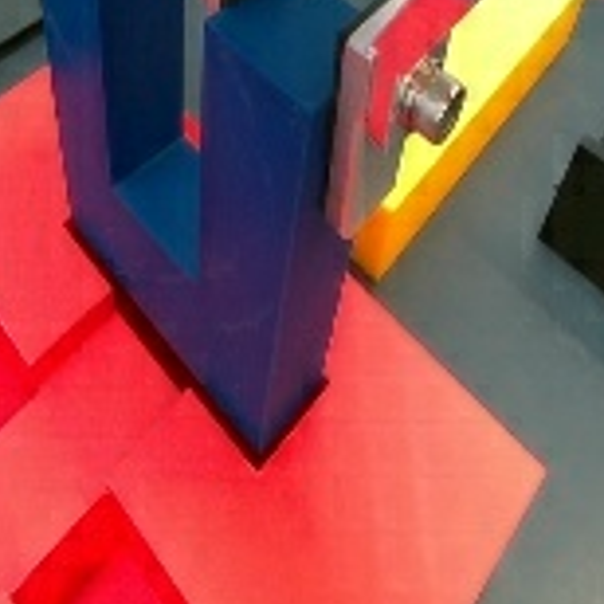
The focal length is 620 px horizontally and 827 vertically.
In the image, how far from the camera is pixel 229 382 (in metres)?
0.20

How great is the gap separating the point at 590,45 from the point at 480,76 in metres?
0.13

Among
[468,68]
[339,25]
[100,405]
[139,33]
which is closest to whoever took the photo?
[339,25]

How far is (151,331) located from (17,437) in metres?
0.05

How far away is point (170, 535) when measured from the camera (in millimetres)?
177

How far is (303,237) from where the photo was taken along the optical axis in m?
0.15

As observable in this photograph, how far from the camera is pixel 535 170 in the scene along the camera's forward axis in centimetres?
33.3

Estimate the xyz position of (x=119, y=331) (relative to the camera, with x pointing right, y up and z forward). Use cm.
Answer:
(-6.5, -0.8, 21.5)

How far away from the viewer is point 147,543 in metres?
0.18

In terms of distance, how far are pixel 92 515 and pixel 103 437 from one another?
19mm

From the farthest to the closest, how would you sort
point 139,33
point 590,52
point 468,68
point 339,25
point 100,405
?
1. point 590,52
2. point 468,68
3. point 100,405
4. point 139,33
5. point 339,25

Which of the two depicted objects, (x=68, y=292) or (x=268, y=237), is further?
(x=68, y=292)

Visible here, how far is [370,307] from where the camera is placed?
21.8 centimetres

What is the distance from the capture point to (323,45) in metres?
0.14

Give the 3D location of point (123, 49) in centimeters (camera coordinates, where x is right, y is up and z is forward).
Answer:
(-5.3, 5.7, 17.8)

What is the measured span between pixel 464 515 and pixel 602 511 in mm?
94

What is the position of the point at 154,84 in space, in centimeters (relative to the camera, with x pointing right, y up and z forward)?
(-4.8, 5.3, 19.5)

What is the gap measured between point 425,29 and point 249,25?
43 mm

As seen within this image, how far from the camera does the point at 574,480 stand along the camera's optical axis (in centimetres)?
25.5

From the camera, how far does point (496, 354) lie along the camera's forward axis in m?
0.28

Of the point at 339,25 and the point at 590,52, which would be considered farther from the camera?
the point at 590,52

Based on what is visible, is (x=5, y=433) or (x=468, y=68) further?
(x=468, y=68)
